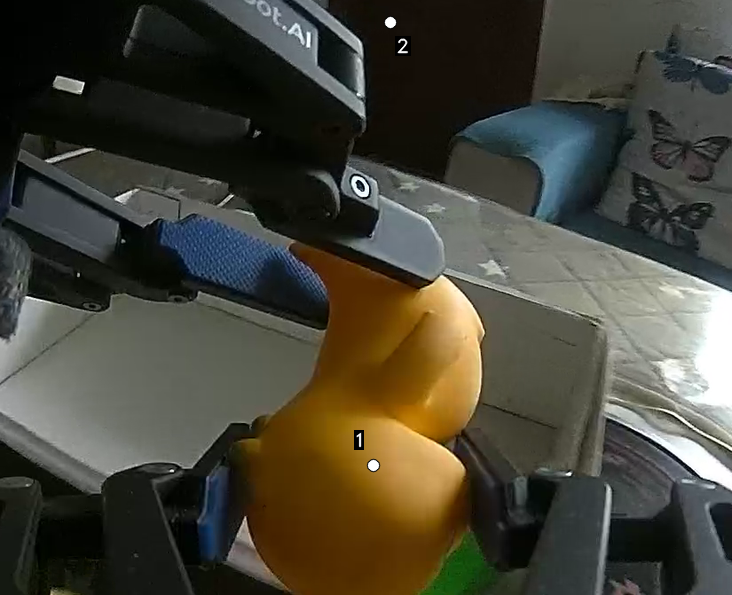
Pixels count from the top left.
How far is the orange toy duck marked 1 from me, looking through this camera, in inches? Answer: About 4.4 inches
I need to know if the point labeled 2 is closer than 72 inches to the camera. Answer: No
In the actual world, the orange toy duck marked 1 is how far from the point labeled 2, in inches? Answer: About 101.2 inches
